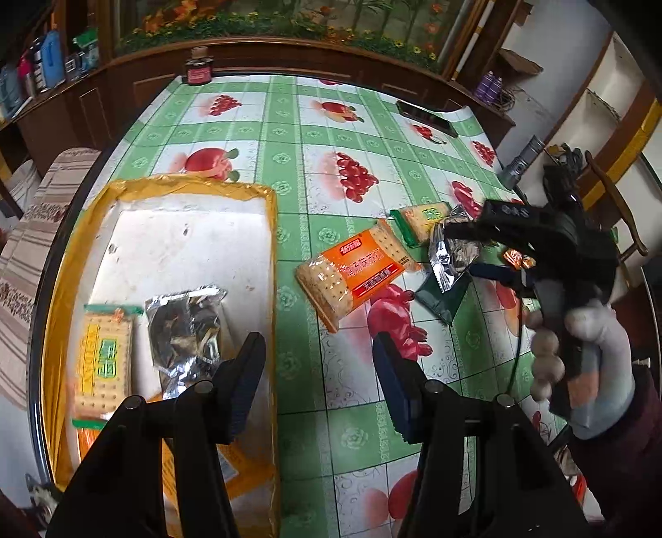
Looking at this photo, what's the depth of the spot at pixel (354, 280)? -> About 9 in
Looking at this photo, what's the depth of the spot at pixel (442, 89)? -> About 42 in
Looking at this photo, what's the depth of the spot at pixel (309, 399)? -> About 7 in
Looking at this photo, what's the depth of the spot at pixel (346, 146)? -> About 14 in
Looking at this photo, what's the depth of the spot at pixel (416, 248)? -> About 11 in
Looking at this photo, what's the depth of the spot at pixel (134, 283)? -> About 7 in
